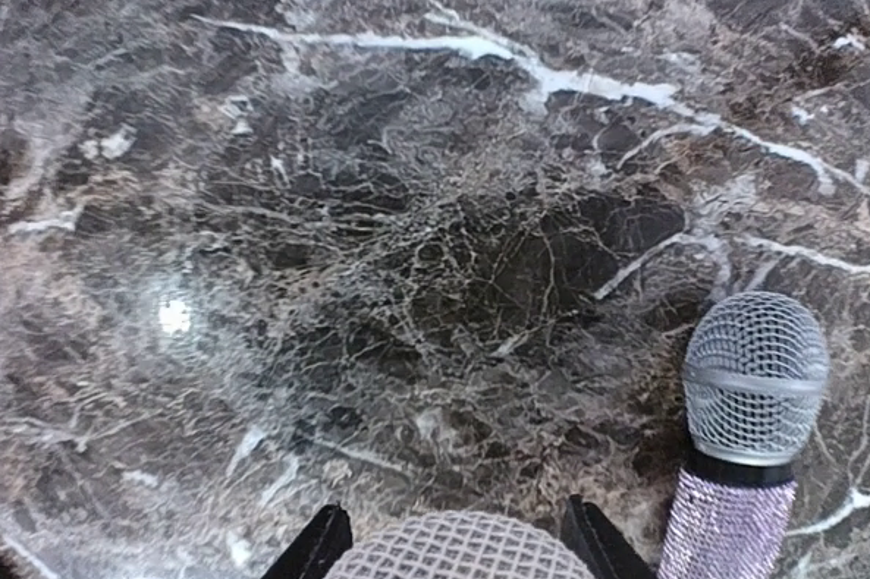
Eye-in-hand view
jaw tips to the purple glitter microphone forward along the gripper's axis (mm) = 40
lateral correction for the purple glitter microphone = right
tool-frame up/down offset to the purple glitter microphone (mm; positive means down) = -14
